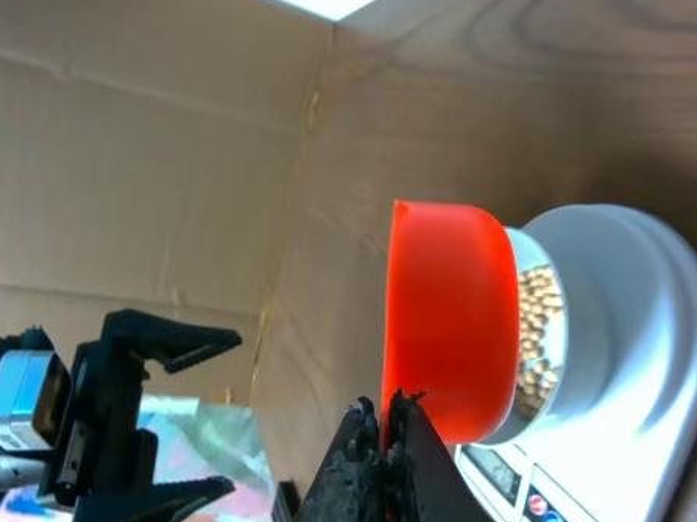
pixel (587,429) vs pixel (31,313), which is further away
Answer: pixel (31,313)
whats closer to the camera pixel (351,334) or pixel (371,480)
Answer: pixel (371,480)
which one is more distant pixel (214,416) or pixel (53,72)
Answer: pixel (214,416)
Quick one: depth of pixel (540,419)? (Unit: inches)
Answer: approximately 9.0 inches
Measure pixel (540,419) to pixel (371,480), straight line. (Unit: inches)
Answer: approximately 7.2 inches
